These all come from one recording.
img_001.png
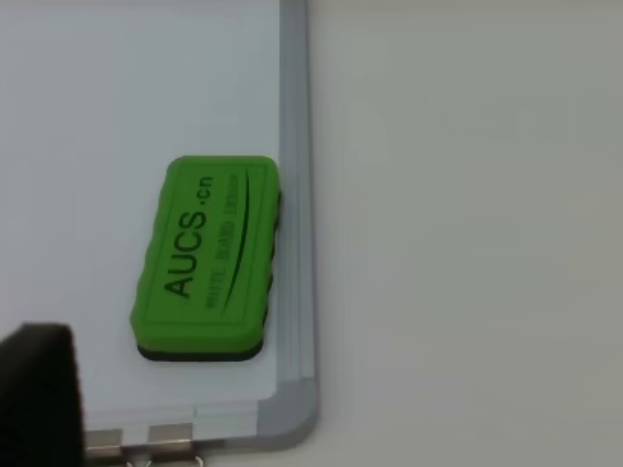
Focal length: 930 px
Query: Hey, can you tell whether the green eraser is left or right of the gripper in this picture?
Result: left
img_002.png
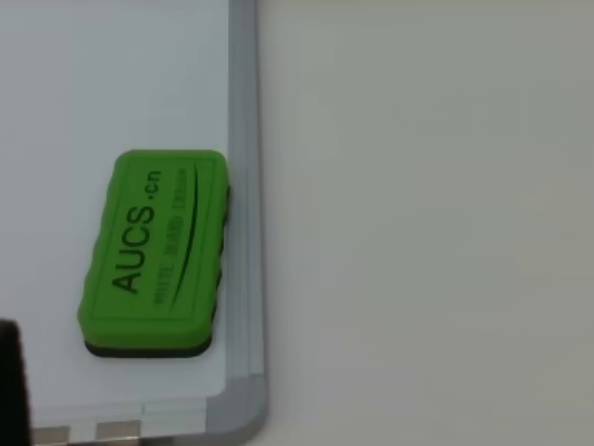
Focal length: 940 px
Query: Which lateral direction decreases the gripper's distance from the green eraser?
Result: left
